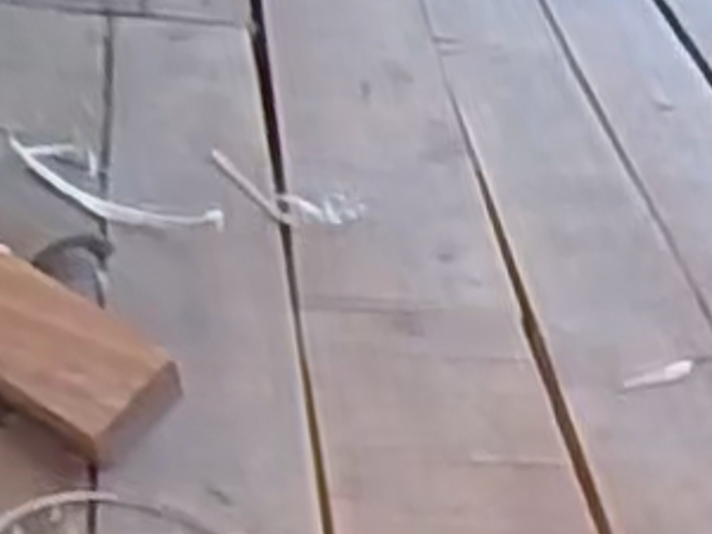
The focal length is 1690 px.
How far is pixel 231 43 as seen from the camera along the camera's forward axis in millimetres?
1065

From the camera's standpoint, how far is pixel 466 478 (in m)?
0.699

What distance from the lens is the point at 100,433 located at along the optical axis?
0.651 meters

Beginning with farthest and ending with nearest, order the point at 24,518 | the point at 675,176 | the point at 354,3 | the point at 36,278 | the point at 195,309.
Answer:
the point at 354,3, the point at 675,176, the point at 195,309, the point at 36,278, the point at 24,518

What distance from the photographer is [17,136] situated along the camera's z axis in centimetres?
91.8

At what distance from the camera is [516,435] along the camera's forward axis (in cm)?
73.1

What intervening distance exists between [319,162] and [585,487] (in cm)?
30.3

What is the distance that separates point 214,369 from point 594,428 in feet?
0.538

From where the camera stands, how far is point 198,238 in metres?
0.823

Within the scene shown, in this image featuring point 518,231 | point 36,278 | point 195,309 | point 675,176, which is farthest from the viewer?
point 675,176

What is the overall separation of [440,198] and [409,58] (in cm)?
18.0

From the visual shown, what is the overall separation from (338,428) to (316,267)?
146 millimetres

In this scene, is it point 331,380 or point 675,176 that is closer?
point 331,380

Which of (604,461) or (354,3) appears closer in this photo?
(604,461)

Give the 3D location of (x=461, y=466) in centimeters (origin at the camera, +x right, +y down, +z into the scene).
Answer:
(4.3, 8.2, 70.5)

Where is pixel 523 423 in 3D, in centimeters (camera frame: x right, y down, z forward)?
(7.2, 6.7, 73.9)

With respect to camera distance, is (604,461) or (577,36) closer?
(604,461)

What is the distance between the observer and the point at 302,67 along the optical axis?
103.6cm

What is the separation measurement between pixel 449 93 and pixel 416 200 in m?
0.140

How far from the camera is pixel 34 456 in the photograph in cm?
67.1

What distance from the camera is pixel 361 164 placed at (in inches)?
37.08

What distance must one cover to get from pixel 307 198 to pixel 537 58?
27.8cm

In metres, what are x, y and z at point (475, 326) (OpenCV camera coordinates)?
(0.056, 0.028, 0.804)
